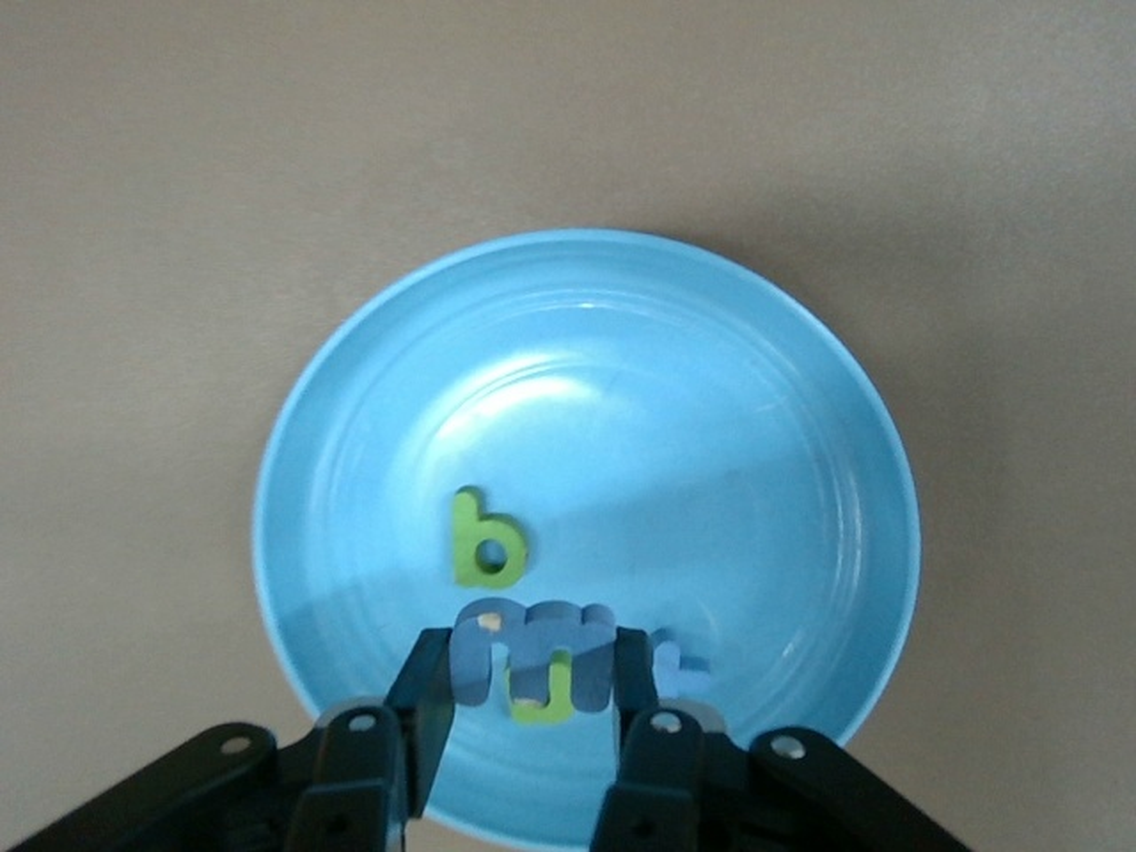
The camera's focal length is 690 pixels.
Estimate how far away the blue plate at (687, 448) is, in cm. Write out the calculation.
Actual span ≈ 19.0 cm
Opposite edges: (265, 458), (915, 504)
Apparent span = √((915 - 265)² + (504 - 458)²) = 652 px
Distance from the camera = focal length · actual span / apparent span = 690 · 19.0 / 652 = 20.1 cm
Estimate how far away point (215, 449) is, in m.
0.233
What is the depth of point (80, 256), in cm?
22.2
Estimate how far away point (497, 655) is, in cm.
16.4
